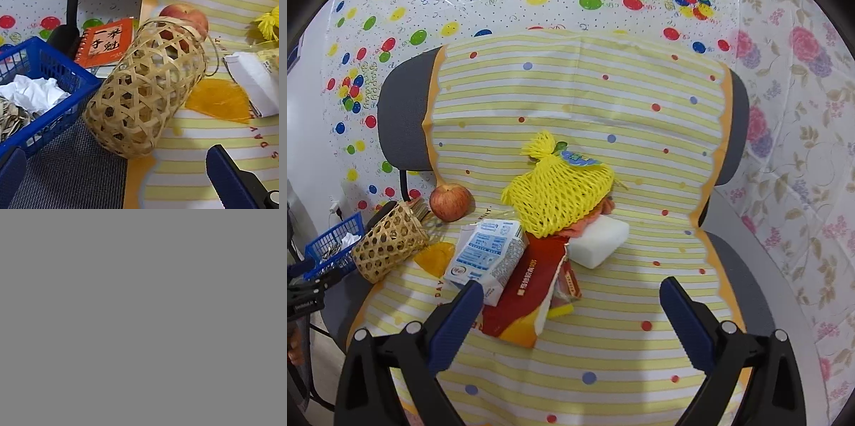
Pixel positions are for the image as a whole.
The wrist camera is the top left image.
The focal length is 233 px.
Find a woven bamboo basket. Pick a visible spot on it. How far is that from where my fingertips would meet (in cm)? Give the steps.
Where the fingertips would meet: at (115, 145), depth ≈ 13.1 cm
Woven bamboo basket: at (143, 91), depth ≈ 18.3 cm
Ahead = object depth − fingertip depth = 18.3 − 13.1 = 5.2 cm
Right of the fingertips ≈ 2.2 cm
Down from the fingertips ≈ -2.9 cm
Total distance = √(ahead² + right² + down²) = √(5.2² + 2.2² + (-2.9)²) = 6.3 cm
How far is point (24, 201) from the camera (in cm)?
17.5
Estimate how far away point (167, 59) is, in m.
0.202
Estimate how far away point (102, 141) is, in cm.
19.4
